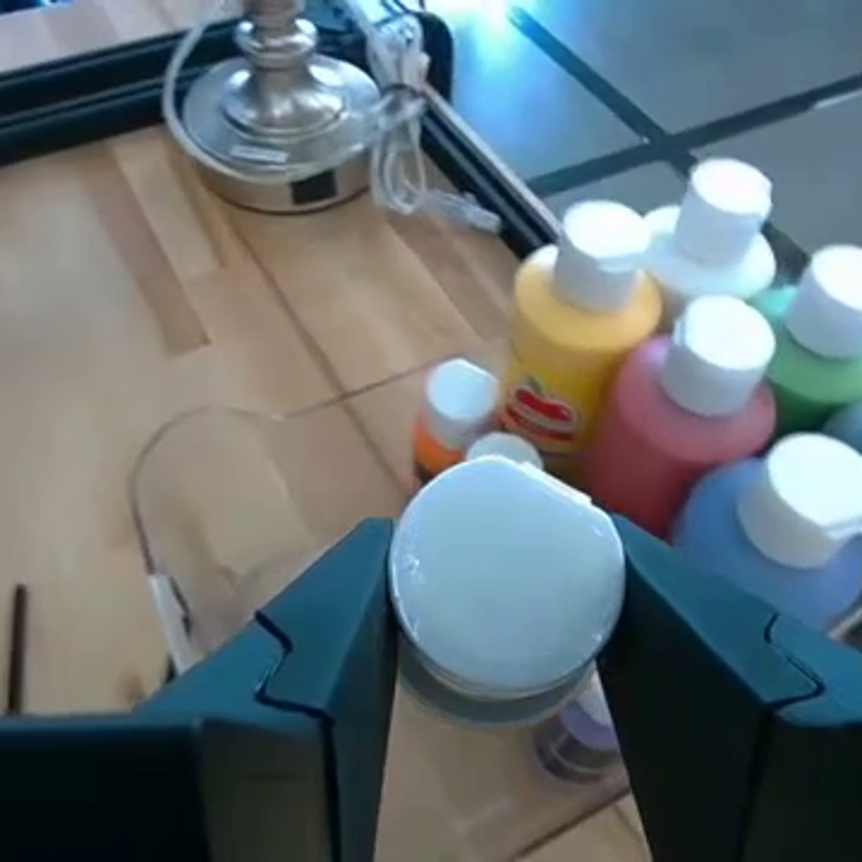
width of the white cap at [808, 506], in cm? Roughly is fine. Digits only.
3
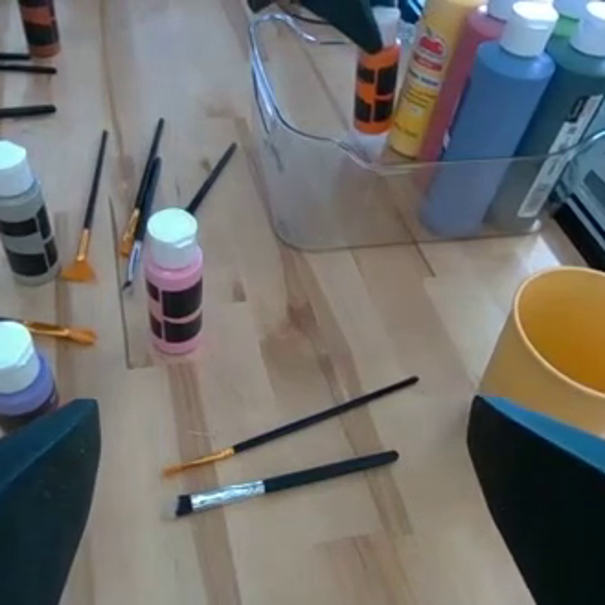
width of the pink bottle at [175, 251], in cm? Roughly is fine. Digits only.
3
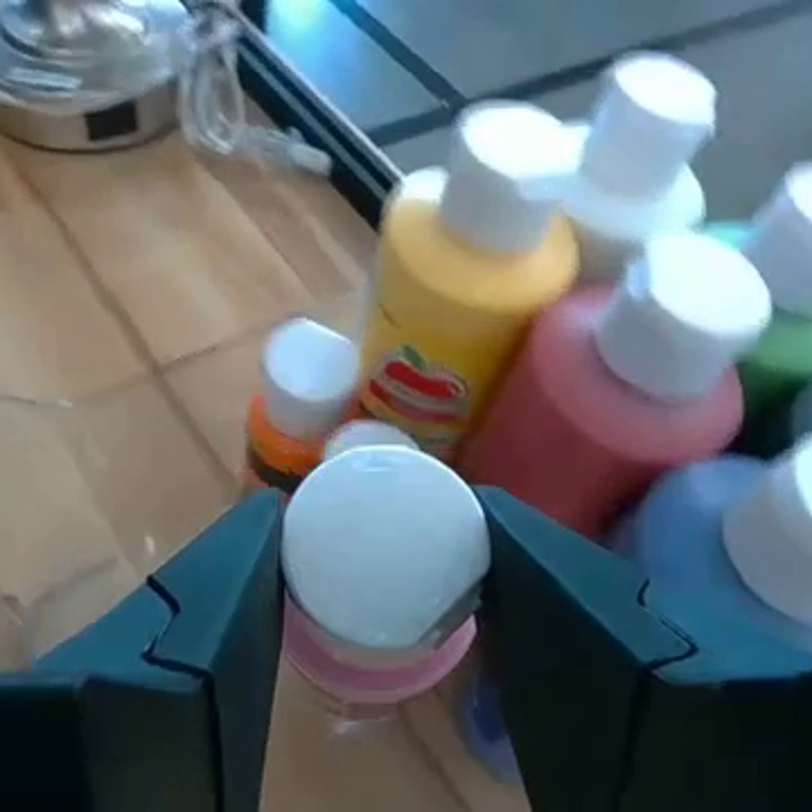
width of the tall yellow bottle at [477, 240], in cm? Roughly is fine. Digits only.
4
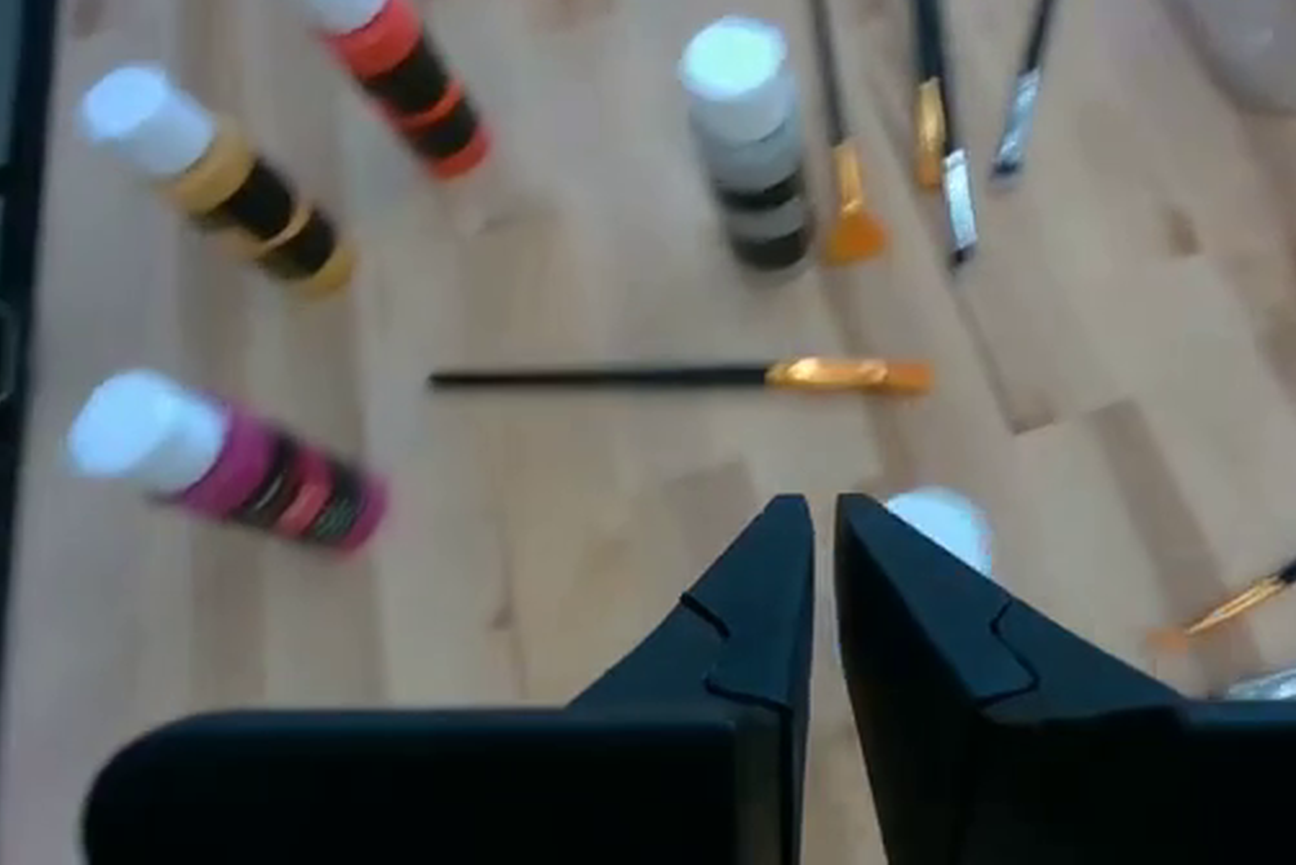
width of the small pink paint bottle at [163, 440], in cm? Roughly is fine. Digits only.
3
